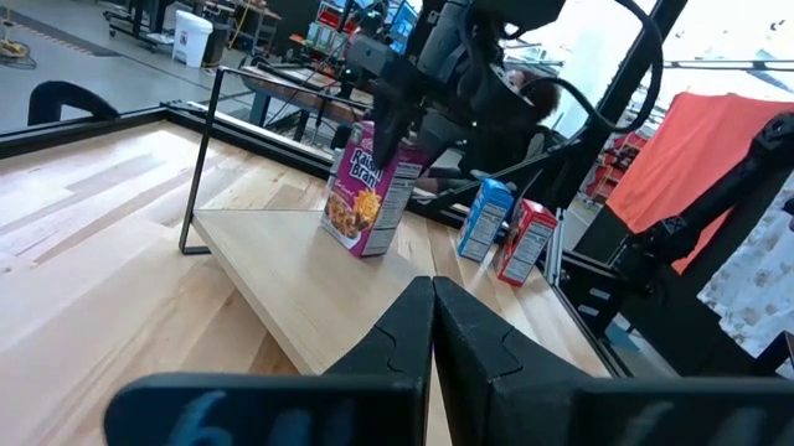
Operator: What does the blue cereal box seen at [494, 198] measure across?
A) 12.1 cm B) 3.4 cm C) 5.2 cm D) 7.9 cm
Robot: C
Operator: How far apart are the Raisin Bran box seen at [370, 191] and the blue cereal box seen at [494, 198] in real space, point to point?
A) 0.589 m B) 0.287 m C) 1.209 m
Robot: B
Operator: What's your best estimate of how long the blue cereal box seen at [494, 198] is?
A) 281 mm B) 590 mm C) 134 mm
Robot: C
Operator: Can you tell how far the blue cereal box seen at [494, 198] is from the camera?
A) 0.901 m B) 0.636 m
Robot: B
